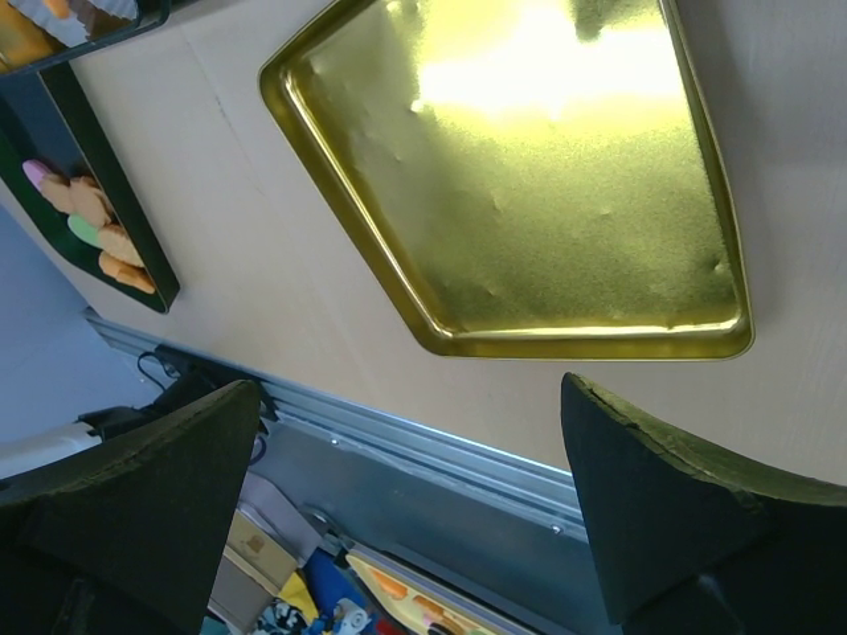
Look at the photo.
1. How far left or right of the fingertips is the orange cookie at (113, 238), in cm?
left: 25.3 cm
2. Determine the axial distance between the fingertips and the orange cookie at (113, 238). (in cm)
24.8 cm
